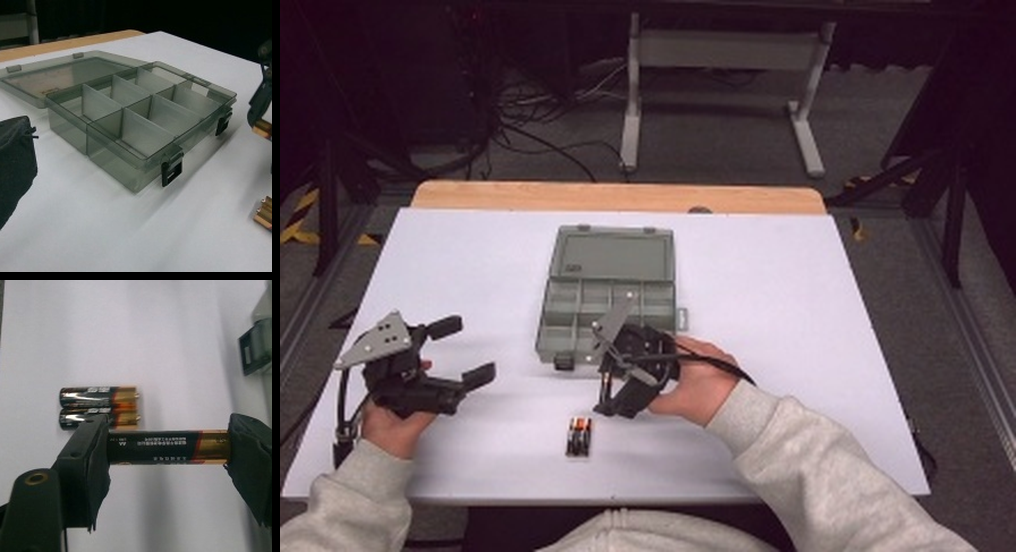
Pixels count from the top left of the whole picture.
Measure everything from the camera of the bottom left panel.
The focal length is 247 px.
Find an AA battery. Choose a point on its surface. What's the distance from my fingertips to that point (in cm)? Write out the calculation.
Where the fingertips would meet: at (166, 430), depth ≈ 11.2 cm
AA battery: at (162, 447), depth ≈ 8.3 cm
Ahead = object depth - fingertip depth = 8.3 - 11.2 = -2.9 cm
Right of the fingertips ≈ -0.4 cm
Down from the fingertips ≈ 0.4 cm
Distance = √(ahead² + right² + down²) = √((-2.9)² + (-0.4)² + 0.4²) = 3.0 cm
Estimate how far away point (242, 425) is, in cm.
8.2
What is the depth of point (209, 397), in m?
0.168
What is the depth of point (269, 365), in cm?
15.2
